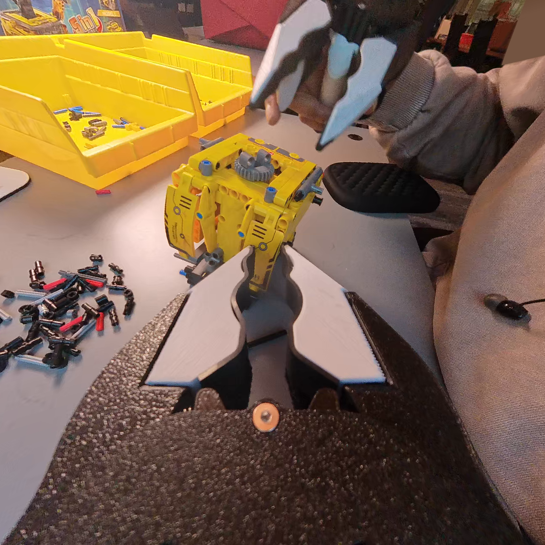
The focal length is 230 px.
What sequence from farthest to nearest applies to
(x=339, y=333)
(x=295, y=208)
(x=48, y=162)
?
(x=48, y=162) → (x=295, y=208) → (x=339, y=333)

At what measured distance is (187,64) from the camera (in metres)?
0.53

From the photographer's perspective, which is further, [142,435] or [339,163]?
[339,163]

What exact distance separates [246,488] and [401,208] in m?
0.39

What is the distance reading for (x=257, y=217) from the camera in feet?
0.50

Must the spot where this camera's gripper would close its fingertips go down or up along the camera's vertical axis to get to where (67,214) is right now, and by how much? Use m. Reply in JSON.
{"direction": "up", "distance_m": 0.054}

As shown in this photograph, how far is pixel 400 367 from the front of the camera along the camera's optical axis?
0.07 meters

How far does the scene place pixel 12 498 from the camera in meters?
0.12

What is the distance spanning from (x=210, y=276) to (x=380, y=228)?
0.29m

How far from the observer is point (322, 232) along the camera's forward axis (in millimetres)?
299

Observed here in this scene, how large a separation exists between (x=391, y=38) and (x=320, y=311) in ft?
0.74

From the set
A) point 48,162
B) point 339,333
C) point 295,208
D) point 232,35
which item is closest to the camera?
point 339,333

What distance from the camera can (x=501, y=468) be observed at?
0.492 feet

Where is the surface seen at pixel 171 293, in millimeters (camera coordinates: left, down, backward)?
(95, 20, -215)

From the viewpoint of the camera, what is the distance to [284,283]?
238mm

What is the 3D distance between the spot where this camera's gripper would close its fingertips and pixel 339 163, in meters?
0.32

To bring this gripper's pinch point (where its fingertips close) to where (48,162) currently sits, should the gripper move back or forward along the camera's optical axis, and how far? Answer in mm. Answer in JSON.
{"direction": "forward", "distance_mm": 147}

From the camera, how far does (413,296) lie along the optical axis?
0.806 feet

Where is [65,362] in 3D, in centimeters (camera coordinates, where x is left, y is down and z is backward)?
(15.0, 6.5, -16.6)

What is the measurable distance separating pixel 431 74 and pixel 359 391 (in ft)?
1.16

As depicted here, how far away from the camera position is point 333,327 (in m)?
0.08

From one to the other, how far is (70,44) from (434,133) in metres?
0.59

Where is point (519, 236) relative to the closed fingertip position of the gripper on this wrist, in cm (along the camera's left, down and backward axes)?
(-19.1, -1.3, -2.4)

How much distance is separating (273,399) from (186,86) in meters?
0.45

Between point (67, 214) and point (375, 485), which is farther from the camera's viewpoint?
point (67, 214)

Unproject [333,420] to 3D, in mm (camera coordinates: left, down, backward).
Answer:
(-14, 33, -52)

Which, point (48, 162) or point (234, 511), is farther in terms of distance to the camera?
point (48, 162)
